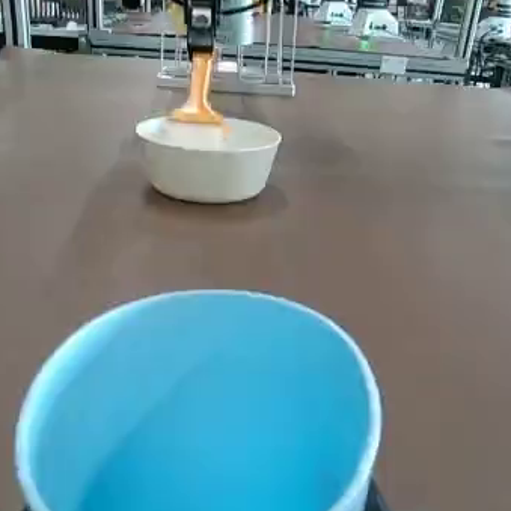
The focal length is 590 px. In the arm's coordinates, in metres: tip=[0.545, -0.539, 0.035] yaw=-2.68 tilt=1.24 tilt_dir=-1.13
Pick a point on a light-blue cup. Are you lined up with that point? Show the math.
Light-blue cup: at (198, 431)
Going straight down, the gripper lands at: (218, 475)
Offset right in the picture ≈ -0.007 m
Offset up in the picture ≈ 0.002 m
Picture right, in the arm's axes = (cos(yaw), sin(yaw)) = (cos(-2.68), sin(-2.68)) = (-0.895, -0.445)
Picture up, in the arm's axes = (-sin(yaw), cos(yaw)) = (0.445, -0.895)
Move = offset right * picture right + offset up * picture up = -0.007 * (-0.895, -0.445) + 0.002 * (0.445, -0.895) = (0.007, 0.001) m
Target = tip + move = (0.545, -0.539) + (0.007, 0.001) = (0.552, -0.538) m
Distance to move = sqrt(0.007^2 + 0.001^2) = 0.007 m
Lined up (within 0.02 m)? 0.007 < 0.02, so yes
